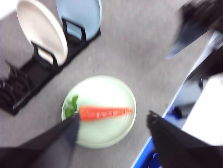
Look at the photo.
Q: Say whether the arm needs to shift left or right to align with the plate near (101, 133).
A: left
Q: To have my jaws aim straight at the plate near (101, 133), which way in my camera view: up or down?
A: down
Q: Along the gripper's pointing direction, would the plate near (101, 133) lie beyond a 45 centimetres advance? Answer yes or no.
A: no
